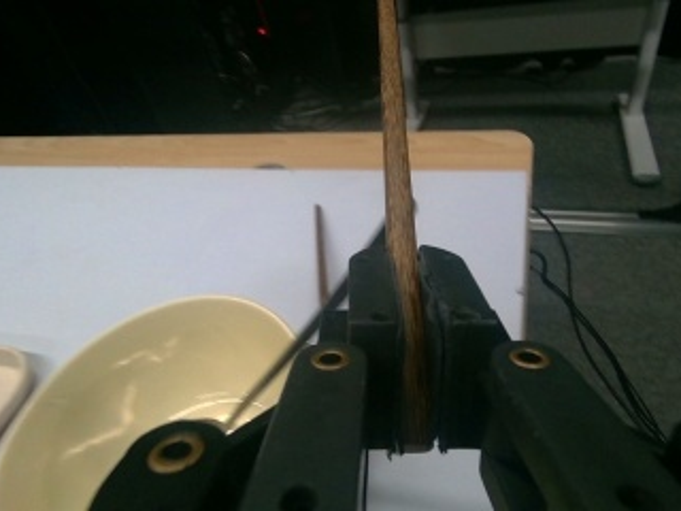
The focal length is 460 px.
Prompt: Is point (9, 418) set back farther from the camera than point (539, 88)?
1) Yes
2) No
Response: 2

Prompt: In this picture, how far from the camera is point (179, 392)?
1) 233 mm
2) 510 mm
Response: 1

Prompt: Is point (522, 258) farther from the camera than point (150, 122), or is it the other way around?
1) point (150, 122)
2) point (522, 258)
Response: 1

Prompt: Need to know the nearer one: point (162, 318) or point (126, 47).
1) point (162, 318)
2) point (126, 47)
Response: 1

